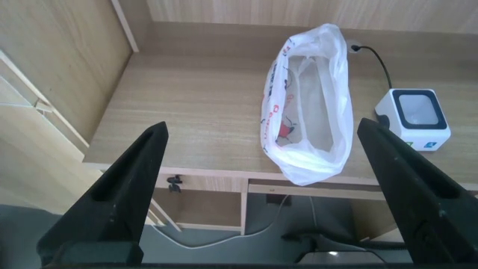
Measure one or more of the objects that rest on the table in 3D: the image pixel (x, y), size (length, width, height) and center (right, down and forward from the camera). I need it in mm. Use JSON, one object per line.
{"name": "white plastic bag", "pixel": [307, 125], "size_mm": [355, 153, 94], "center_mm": [129, -72, 502]}

